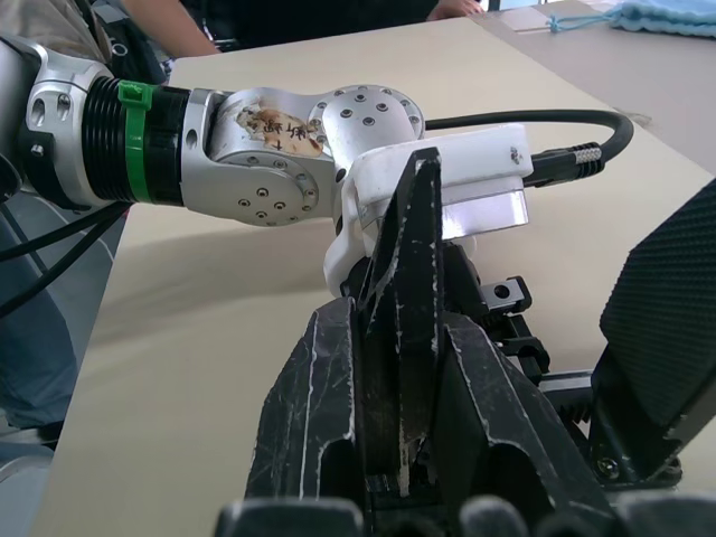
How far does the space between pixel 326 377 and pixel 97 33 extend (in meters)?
1.490

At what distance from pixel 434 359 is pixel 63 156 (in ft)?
0.625

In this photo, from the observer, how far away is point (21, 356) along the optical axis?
81.8 cm

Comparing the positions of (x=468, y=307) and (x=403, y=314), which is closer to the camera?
(x=403, y=314)

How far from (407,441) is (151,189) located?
17.6 cm

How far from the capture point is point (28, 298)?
246 millimetres

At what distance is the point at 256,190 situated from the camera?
0.669ft

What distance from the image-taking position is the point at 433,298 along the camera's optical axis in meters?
0.069

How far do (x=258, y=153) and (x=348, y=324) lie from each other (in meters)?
0.138

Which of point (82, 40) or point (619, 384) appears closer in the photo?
point (619, 384)

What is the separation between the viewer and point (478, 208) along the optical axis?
113 millimetres

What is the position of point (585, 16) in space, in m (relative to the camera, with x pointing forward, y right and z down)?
(0.551, 0.282, -0.314)

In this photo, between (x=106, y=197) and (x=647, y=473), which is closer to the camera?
(x=647, y=473)

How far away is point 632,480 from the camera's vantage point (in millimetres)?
100

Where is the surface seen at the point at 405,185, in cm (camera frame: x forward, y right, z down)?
(7.2, 0.7, -1.3)

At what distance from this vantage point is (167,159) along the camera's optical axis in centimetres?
19.4

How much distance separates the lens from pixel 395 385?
0.074m

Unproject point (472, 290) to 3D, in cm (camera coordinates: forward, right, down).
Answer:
(15.3, 3.8, 0.9)

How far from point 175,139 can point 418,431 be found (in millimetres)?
170

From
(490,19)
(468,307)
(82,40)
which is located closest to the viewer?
(468,307)

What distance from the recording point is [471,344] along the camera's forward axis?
0.242 feet

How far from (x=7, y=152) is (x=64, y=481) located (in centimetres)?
13.8

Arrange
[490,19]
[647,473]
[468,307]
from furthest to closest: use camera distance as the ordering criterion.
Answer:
[490,19] > [468,307] > [647,473]
